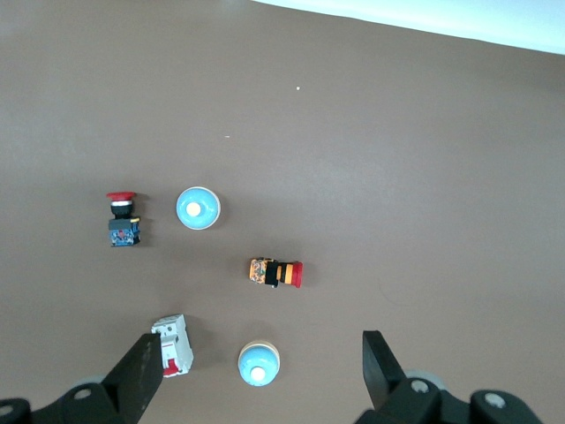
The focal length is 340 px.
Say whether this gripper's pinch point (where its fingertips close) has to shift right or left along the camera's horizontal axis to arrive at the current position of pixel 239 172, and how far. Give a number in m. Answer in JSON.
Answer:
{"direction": "left", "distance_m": 0.057}

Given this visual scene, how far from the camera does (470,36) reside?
51.1 cm

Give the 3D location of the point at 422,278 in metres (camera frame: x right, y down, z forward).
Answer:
(0.216, 0.102, 0.532)

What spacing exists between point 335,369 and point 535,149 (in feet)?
1.518

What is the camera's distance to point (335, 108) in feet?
1.683

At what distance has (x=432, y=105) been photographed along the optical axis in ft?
1.692

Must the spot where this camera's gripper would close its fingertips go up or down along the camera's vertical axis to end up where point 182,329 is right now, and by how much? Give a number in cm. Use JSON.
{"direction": "down", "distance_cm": 11.5}

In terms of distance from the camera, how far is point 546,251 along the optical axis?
0.533 meters

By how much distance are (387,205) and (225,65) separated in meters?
0.321

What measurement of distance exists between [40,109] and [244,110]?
0.305m

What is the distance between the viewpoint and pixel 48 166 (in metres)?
0.509

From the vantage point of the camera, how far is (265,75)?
50.8 cm

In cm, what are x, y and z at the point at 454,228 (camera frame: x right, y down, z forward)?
(26.4, 2.3, 52.8)

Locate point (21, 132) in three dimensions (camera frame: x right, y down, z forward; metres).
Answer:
(-0.393, -0.120, 0.505)

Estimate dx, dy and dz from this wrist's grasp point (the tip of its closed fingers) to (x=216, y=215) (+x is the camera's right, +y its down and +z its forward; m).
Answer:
(-0.089, -0.056, 0.342)

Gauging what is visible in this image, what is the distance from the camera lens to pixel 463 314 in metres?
0.537

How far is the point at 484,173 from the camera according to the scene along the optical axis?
1.718 ft

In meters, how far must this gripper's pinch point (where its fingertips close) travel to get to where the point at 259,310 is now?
0.379

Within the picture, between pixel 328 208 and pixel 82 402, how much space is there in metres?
0.446

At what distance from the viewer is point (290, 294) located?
53.0 cm

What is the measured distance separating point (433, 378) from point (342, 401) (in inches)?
5.86

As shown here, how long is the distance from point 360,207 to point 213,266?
0.243 m
